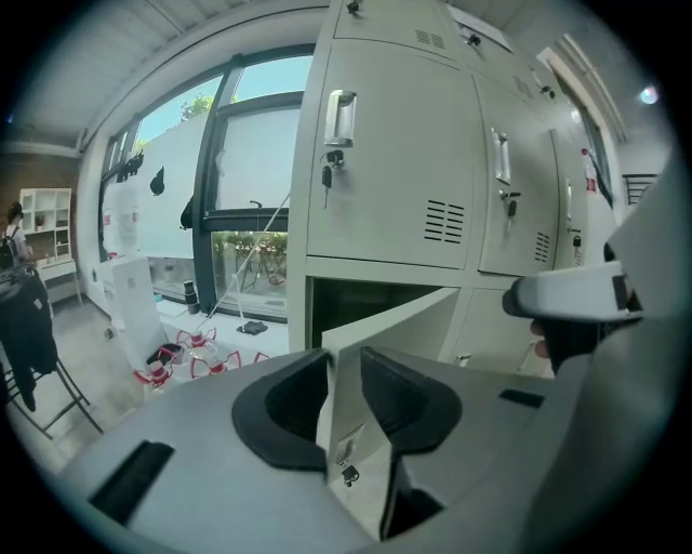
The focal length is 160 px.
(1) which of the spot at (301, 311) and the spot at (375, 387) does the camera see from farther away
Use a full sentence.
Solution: In this photo, of the spot at (301, 311) and the spot at (375, 387), the more distant one is the spot at (301, 311).
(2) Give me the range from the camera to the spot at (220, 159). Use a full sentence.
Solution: The camera sees the spot at (220, 159) at a depth of 0.838 m.
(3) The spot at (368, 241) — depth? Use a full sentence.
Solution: The spot at (368, 241) sits 0.233 m from the camera.
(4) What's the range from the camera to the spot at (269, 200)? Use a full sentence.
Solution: The depth of the spot at (269, 200) is 0.910 m.
